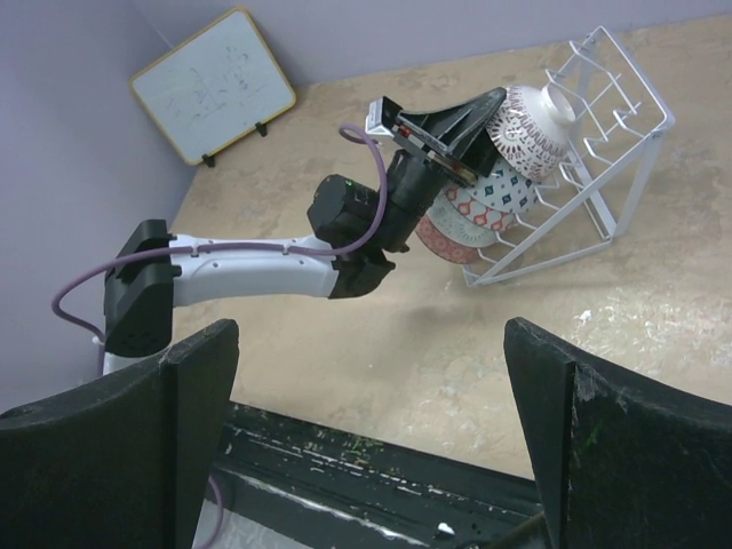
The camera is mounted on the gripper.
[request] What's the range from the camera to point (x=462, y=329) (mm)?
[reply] Depth: 619 millimetres.
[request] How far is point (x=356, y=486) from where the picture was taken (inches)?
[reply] 23.0 inches.
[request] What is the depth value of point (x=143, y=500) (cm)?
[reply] Depth: 9.0 centimetres.
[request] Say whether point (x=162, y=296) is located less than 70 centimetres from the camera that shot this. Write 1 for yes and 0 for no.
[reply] 1
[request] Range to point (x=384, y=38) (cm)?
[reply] It's about 86.2 centimetres away.
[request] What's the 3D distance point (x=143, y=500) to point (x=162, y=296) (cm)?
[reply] Close to 37.6 centimetres.
